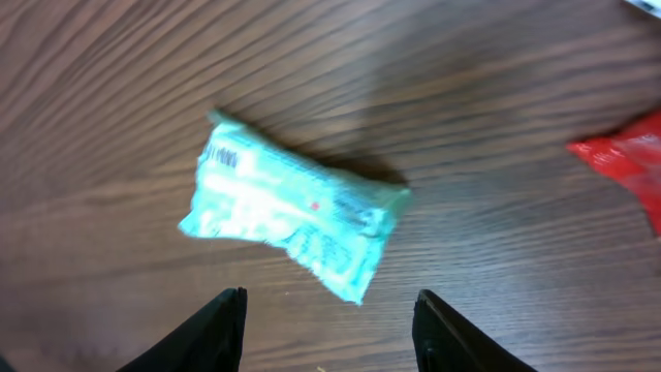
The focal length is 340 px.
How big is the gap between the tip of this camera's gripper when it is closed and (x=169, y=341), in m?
0.044

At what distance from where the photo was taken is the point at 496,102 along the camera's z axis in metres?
0.158

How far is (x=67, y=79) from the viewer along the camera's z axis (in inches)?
8.81

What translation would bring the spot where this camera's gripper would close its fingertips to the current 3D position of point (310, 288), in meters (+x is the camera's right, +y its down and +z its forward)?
(-0.012, 0.040, 0.146)

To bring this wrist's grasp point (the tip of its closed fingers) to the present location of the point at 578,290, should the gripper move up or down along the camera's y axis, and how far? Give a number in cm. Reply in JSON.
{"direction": "down", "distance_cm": 2.4}

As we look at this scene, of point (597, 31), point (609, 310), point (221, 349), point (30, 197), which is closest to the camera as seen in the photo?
point (221, 349)

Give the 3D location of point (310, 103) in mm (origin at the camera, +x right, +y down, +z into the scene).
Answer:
(-9, -44, 184)

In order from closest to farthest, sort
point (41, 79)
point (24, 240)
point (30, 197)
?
point (41, 79) < point (30, 197) < point (24, 240)

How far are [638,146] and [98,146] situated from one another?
31.6cm

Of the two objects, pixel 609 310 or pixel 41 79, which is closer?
pixel 609 310

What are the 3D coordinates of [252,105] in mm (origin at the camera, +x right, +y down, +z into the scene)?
(-43, -46, 194)

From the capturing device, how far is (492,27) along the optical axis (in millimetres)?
147

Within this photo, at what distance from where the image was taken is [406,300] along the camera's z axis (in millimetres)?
220

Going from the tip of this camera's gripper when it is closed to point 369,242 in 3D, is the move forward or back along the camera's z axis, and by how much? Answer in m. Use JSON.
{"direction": "forward", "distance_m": 0.084}

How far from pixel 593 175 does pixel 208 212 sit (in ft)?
0.684

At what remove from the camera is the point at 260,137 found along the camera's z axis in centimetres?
19.8

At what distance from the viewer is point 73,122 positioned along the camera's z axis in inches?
9.35

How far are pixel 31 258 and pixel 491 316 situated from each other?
1.347 feet

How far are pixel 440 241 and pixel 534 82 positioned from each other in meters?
0.096

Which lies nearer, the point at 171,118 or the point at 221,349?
the point at 221,349

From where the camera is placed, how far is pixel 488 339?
0.065 meters

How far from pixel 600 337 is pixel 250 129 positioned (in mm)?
237

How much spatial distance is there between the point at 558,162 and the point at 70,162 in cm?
32.4

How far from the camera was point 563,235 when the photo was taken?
0.174m

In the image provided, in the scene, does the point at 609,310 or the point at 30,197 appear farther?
the point at 30,197

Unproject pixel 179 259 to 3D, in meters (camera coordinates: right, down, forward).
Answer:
(-0.118, 0.060, 0.267)

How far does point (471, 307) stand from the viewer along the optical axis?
209 mm
